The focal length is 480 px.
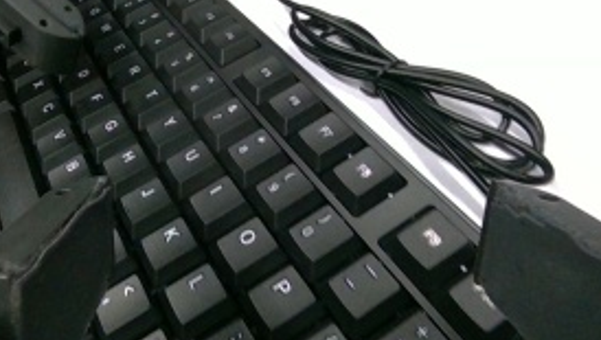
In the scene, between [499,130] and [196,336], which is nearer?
[196,336]

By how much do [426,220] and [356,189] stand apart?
0.021 m

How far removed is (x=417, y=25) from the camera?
22.0 centimetres

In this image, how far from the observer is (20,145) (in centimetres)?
17.3

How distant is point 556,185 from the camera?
0.162 m

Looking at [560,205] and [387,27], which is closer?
[560,205]

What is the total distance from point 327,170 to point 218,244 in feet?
0.137

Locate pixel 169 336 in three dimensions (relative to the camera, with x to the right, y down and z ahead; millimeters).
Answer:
(-35, 45, 126)

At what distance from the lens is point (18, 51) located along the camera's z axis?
16.6cm

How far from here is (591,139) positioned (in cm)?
17.2

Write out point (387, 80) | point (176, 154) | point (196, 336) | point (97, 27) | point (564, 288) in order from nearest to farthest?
point (564, 288) < point (196, 336) < point (176, 154) < point (387, 80) < point (97, 27)

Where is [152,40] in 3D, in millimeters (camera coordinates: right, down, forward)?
(-64, -56, 199)

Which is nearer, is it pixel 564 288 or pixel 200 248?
pixel 564 288

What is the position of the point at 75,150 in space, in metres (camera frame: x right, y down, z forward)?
(-0.082, -0.007, 0.167)

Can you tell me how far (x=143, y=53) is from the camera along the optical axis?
20.3cm

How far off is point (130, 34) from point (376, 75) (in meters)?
0.113

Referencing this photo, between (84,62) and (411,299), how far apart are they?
0.163 metres

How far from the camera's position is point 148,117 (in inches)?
6.80

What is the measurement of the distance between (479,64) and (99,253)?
17.0 cm

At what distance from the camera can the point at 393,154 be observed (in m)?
0.151

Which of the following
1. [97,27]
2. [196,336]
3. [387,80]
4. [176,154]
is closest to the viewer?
[196,336]

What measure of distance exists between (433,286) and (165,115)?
0.106 meters

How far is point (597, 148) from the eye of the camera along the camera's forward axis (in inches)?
6.68
